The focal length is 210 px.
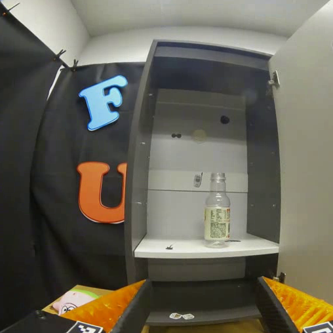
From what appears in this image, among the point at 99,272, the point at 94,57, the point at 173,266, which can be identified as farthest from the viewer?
the point at 94,57

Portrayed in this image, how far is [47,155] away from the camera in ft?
3.10

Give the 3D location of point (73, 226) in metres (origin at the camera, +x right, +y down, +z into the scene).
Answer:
(-0.448, 0.299, 0.875)

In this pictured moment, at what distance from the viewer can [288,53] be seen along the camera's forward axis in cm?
42.0

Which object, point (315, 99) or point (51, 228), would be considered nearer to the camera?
point (315, 99)

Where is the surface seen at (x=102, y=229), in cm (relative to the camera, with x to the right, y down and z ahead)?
(-29.6, 30.7, 87.0)

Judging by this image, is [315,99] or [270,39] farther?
[270,39]

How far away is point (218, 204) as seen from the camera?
47.7 centimetres

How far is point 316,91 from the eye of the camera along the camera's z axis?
32.5 centimetres

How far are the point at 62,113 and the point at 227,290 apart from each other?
1179 millimetres

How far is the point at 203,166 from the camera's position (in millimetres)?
732

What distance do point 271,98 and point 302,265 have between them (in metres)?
0.51

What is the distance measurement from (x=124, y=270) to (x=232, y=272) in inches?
18.91

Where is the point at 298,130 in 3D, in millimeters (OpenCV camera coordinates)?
(287, -100, 394)

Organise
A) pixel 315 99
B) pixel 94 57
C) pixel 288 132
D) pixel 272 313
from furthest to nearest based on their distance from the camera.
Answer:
1. pixel 94 57
2. pixel 288 132
3. pixel 315 99
4. pixel 272 313

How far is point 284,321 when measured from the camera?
6.4 centimetres

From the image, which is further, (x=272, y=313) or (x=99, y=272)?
(x=99, y=272)

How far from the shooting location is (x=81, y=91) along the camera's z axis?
1.05 metres

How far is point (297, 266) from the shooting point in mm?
332

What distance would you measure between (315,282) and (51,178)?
108.5cm

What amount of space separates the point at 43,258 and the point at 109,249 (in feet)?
1.28

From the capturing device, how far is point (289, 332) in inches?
2.16

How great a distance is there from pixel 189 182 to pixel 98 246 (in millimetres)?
538
